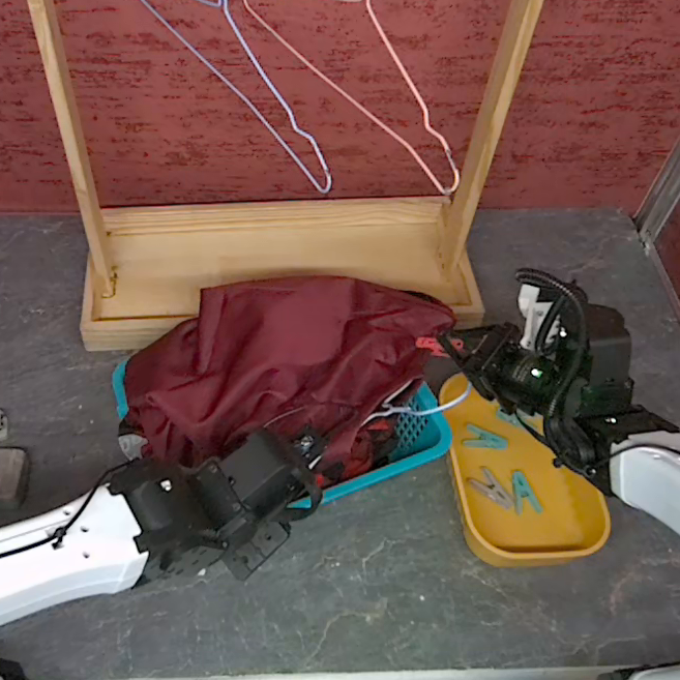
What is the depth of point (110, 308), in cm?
111.6
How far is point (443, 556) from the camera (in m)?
0.891
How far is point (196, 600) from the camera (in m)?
0.853
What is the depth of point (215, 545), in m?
0.570
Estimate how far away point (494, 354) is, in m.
0.782
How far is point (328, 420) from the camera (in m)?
0.802
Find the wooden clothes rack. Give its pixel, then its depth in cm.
(136, 261), 117.9 cm
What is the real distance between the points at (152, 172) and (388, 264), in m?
0.398
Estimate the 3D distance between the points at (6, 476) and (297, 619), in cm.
38.5
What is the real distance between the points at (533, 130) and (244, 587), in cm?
76.7
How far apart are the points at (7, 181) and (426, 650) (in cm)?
92.2
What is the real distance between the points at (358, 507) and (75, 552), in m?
0.498
